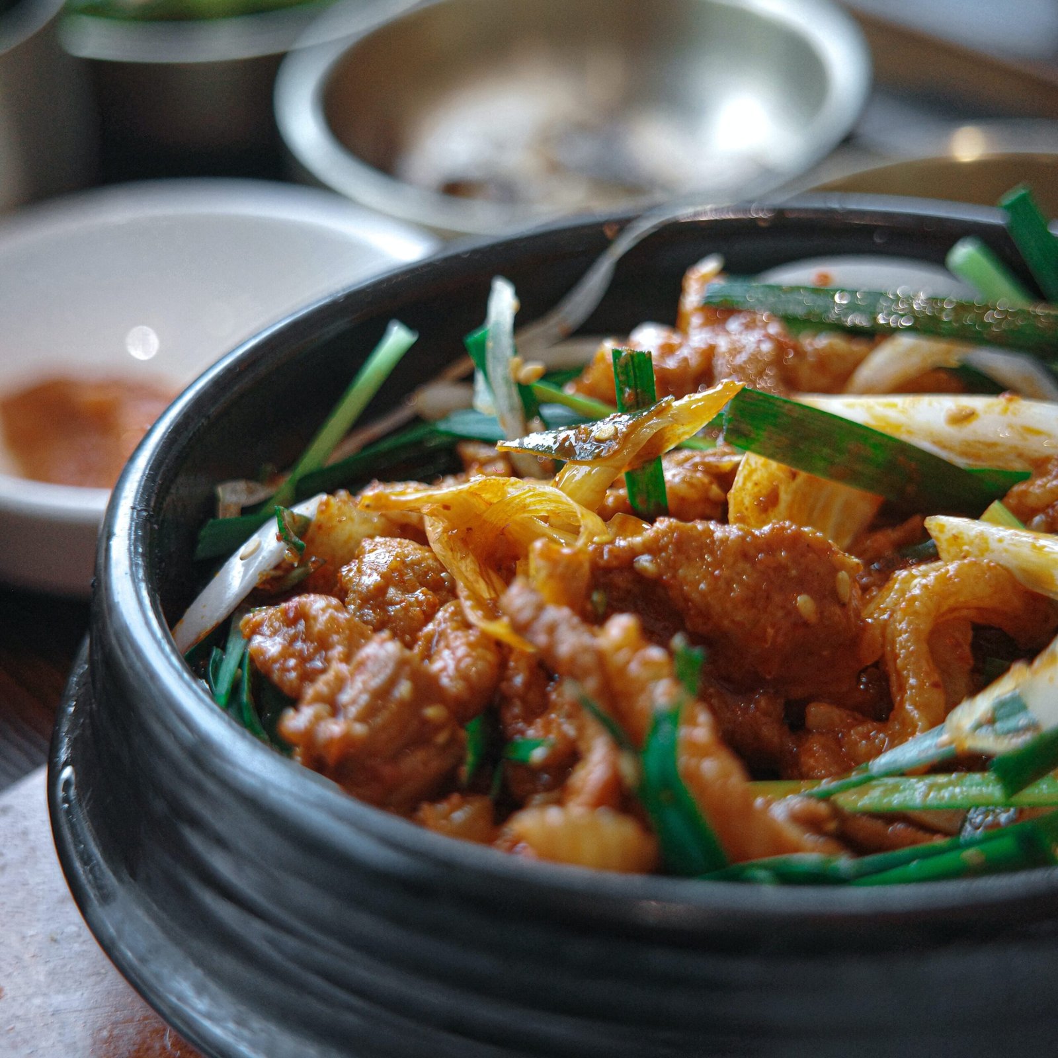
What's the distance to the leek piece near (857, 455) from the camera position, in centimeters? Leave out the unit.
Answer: 25.6
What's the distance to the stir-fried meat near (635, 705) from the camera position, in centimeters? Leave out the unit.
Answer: 19.8
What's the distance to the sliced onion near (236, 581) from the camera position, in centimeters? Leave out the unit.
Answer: 24.8
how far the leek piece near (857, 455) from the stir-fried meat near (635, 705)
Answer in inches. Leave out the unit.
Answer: 2.9
